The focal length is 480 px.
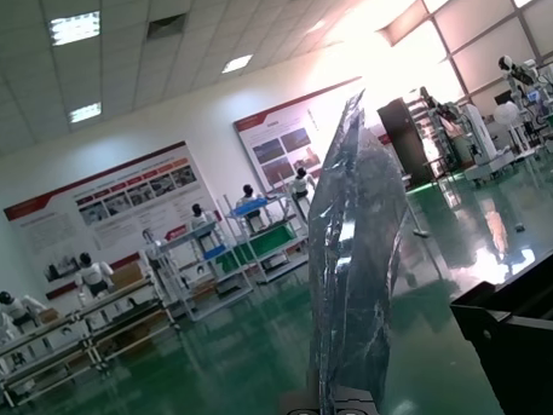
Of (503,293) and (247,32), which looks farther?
(247,32)

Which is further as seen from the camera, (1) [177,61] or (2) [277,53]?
(2) [277,53]

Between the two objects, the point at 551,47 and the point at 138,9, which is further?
the point at 551,47

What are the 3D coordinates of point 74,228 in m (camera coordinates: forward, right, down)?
(7.755, -3.222, 0.329)

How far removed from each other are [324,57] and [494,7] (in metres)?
3.131

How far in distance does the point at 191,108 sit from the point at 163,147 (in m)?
0.878

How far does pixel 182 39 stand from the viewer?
21.419ft

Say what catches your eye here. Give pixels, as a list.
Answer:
- packaging (353, 260)

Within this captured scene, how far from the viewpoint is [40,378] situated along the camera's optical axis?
6754 millimetres

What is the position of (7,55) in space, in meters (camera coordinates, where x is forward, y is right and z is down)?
(5.216, -2.873, -1.635)

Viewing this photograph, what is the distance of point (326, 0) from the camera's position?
284.46 inches

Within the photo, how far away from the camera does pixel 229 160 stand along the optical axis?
8529 millimetres

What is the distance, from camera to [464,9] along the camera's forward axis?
8108 millimetres

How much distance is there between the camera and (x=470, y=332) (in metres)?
0.501

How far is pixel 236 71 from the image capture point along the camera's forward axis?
8638mm

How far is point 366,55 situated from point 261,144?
9.649 ft

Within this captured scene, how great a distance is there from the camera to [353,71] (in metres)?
9.336

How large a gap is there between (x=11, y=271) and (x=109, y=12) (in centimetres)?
441.2
